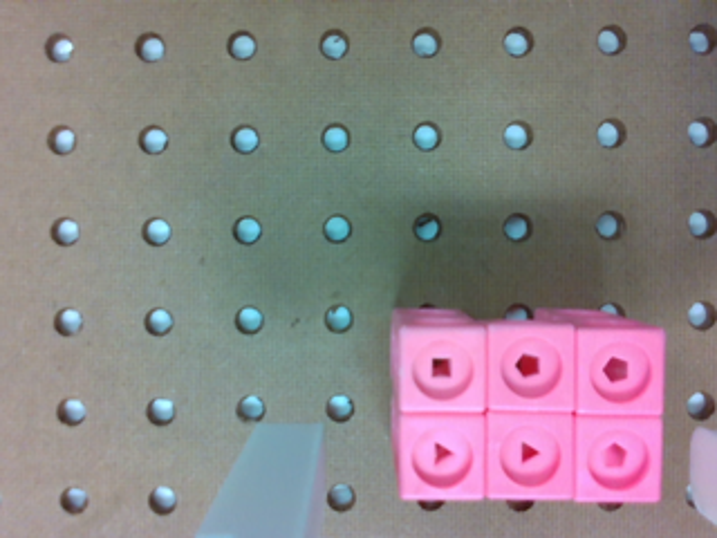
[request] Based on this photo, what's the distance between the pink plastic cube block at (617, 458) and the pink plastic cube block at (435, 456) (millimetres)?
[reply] 42 mm
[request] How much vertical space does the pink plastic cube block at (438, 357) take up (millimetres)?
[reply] 41 mm
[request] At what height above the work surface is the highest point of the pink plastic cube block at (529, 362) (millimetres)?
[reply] 40 mm
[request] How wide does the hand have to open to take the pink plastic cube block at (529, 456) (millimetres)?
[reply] 19 mm
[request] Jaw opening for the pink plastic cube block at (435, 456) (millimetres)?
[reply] 19 mm
